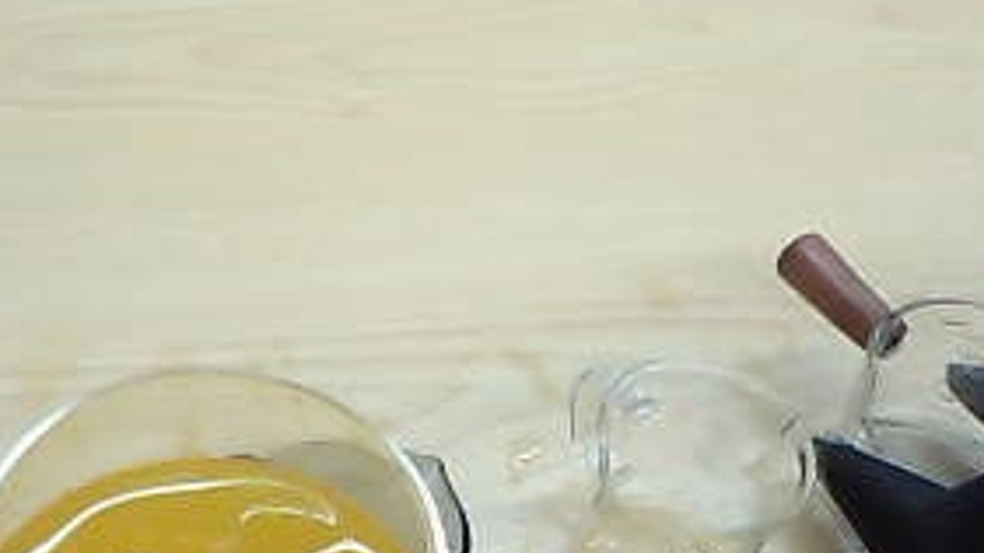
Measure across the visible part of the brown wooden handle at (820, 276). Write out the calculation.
Physical span ~ 3.9 cm
Edge pixels: (788, 244), (875, 330)
Apparent span = sqrt((875 - 788)**2 + (330 - 244)**2) = 122 px
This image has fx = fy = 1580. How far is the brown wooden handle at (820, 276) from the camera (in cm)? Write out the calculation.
Distance from the camera = focal length * physical span / apparent span = 1580 * 3.9 / 122 = 50.5 cm
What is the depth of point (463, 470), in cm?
48.1
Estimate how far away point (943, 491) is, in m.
0.430
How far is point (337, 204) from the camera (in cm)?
55.6
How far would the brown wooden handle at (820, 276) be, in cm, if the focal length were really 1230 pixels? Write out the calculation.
Distance from the camera = focal length * physical span / apparent span = 1230 * 3.9 / 122 = 39.3 cm
